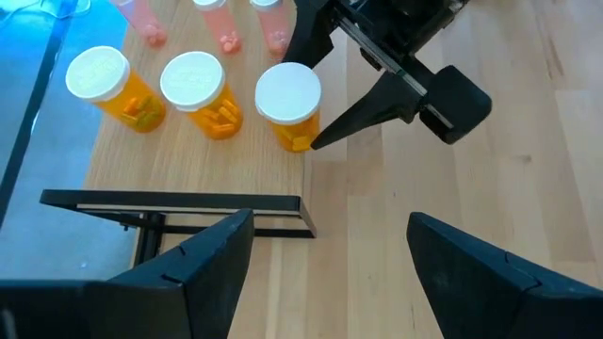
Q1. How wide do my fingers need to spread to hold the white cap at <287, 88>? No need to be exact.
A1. 5 cm

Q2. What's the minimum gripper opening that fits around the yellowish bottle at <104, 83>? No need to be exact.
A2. 4 cm

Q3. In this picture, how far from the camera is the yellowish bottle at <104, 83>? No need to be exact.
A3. 23 cm

